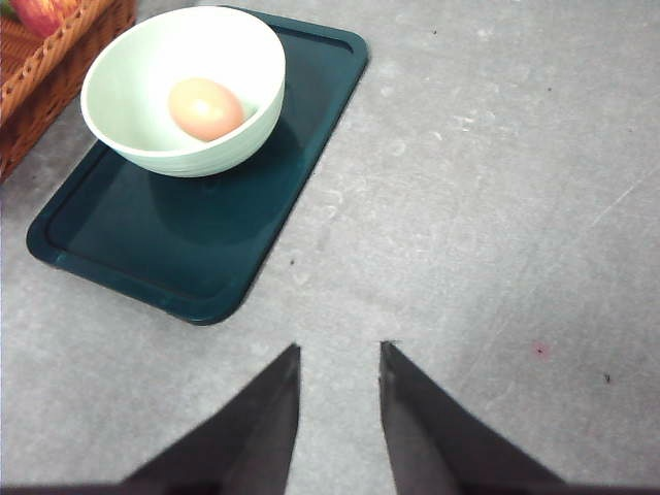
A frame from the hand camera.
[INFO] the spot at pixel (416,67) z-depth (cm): 37.9
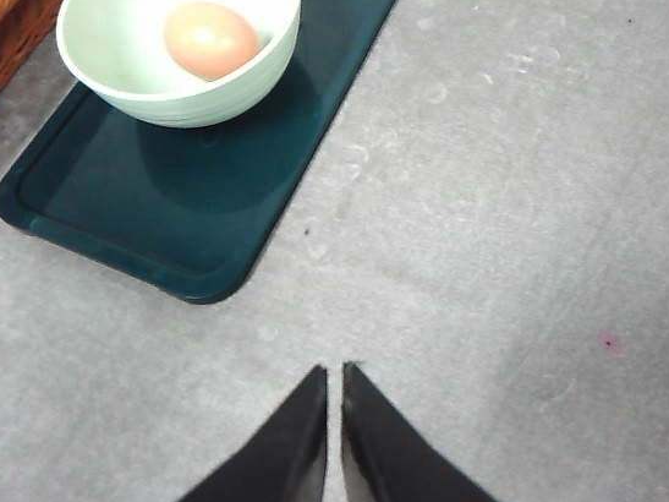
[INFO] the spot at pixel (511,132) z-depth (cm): 31.5
